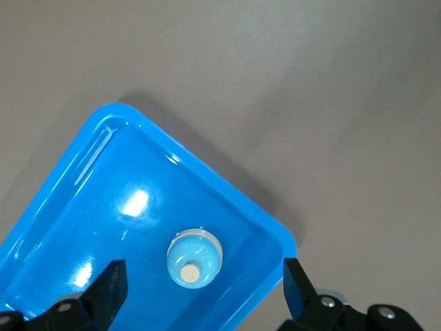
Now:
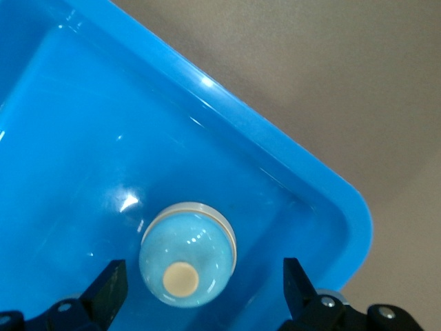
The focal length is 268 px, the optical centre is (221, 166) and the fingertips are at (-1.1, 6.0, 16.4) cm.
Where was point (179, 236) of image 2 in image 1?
[189, 249]
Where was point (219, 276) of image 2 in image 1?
[211, 272]
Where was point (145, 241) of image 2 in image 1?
[170, 251]
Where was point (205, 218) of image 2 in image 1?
[204, 239]
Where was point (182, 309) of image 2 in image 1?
[190, 289]
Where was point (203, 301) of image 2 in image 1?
[201, 285]
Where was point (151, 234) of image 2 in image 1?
[174, 247]
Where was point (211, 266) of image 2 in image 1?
[207, 267]
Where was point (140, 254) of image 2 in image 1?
[168, 258]
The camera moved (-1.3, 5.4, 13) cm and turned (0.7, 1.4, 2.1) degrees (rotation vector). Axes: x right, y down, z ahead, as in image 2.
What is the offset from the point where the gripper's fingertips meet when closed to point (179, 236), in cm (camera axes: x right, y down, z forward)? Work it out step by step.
Match in image 1: (189, 249)
Lens distortion: small, but the shift is too small to rely on once the turn is undone
Estimated depth: about 15.9 cm
Right of the camera = (x - centre x) * depth / focal length = (179 - 221) * 15.9 / 268 = -2.5 cm
Down from the camera = (y - centre y) * depth / focal length = (236 - 166) * 15.9 / 268 = 4.2 cm
Offset = (right, down, depth) - fingertips = (-2.5, 4.2, 15.9) - (-1.1, 6.0, 16.4) = (-1.4, -1.8, -0.5) cm
Would the fingertips close on that exact spot? no
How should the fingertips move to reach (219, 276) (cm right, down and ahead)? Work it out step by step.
Match in image 1: (211, 272)
Lens distortion: small
Corrected for the turn = (211, 272) rotated by (-0.7, -1.4, -2.1) degrees = (208, 276)
Parallax in x = 208 - 219 = -11 px
Pixels from centre = 208 - 221 = -13 px
Depth = (focal length * move right - pixels from centre * move ahead) / parallax = (268 * (-1.3) - (-13) * 13) / (-11) = (-348.4 - (-169)) / (-11) = -179.4 / (-11) = 16.3 cm
Right of the camera = (x - centre x) * depth / focal length = (219 - 221) * 16.3 / 268 = -0.1 cm
Down from the camera = (y - centre y) * depth / focal length = (276 - 166) * 16.3 / 268 = 6.7 cm
Offset = (right, down, depth) - fingertips = (-0.1, 6.7, 16.3) - (-1.1, 6.0, 16.4) = (1.0, 0.7, -0.1) cm
Would the fingertips close on that exact spot? yes
